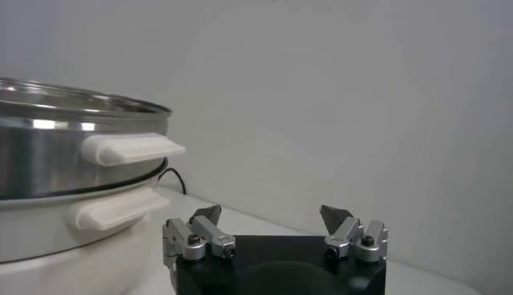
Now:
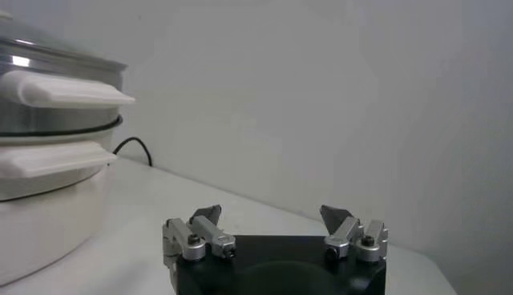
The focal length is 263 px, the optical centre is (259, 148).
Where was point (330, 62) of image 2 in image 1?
[358, 91]
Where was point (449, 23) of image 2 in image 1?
[478, 49]
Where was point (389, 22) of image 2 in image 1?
[416, 51]
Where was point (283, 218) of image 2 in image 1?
hidden
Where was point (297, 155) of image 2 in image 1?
[328, 181]
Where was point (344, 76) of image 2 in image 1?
[372, 104]
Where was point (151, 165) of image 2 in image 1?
[184, 193]
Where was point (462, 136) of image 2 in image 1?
[501, 160]
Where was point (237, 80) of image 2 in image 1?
[266, 111]
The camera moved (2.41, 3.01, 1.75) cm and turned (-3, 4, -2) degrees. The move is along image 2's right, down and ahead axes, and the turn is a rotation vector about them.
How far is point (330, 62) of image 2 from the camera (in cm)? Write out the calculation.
In image 1: (358, 91)
Lens distortion: small
With the camera's turn undone = (358, 91) rotated by (3, -4, 2) degrees = (341, 81)
Parallax in y = 81 - 62 = 19 px
Pixels from centre = 81 - 148 = -67 px
Depth = (focal length · move down - pixels from centre · move ahead) / parallax = (263 · 3.01 - (-67) · 1.75) / 19 = (791.63 - (-117.25)) / 19 = 908.88 / 19 = 47.8 cm
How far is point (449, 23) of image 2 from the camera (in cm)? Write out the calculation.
In image 1: (478, 49)
Lens distortion: small
With the camera's turn undone = (478, 49) rotated by (3, -4, 2) degrees = (456, 46)
Parallax in y = 46 - 23 = 23 px
Pixels from centre = 46 - 148 = -102 px
Depth = (focal length · move down - pixels from centre · move ahead) / parallax = (263 · 3.01 - (-102) · 1.75) / 23 = (791.63 - (-178.5)) / 23 = 970.13 / 23 = 42.2 cm
